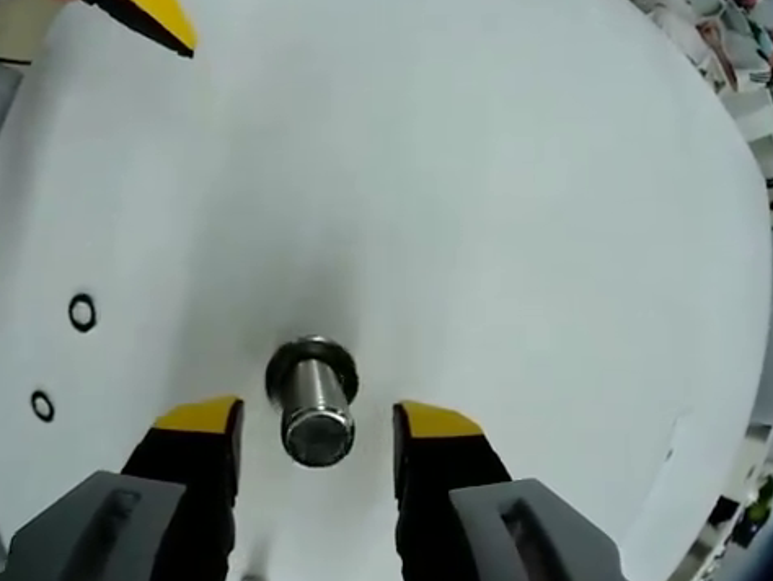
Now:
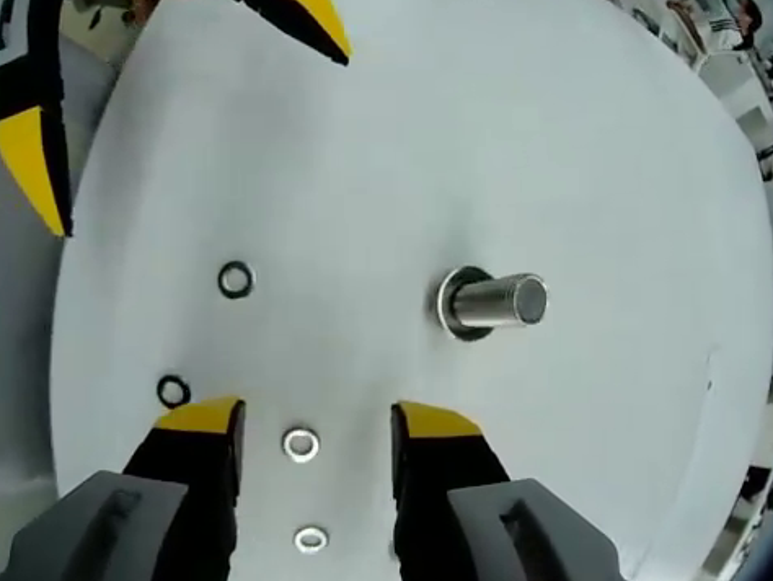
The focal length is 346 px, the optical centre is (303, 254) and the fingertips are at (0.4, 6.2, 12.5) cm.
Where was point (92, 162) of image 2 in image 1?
out of view
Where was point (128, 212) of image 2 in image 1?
[21, 221]
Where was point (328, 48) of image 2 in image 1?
[171, 41]
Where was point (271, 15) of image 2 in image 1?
[116, 13]
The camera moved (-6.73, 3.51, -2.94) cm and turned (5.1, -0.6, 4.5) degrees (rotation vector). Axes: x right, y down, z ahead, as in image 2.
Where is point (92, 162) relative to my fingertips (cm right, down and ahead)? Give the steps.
Same point in image 1: out of view, so can't triangulate
Depth ≈ 18.5 cm
Right of the camera ≈ -13.4 cm
Down from the camera ≈ -5.8 cm
From the fingertips = (right, down, depth) - fingertips = (-13.4, -5.8, 18.5) - (0.4, 6.2, 12.5) = (-13.8, -12.0, 6.0) cm
If I closed now, would that point be between the fingertips? no
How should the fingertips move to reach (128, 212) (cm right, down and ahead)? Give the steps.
Same point in image 1: (21, 221)
Lens distortion: too large to triangulate
Depth ≈ 17.9 cm
Right of the camera ≈ -10.0 cm
Down from the camera ≈ -2.4 cm
From the fingertips = (right, down, depth) - fingertips = (-10.0, -2.4, 17.9) - (0.4, 6.2, 12.5) = (-10.4, -8.6, 5.4) cm
If I closed now, would that point be between the fingertips? no
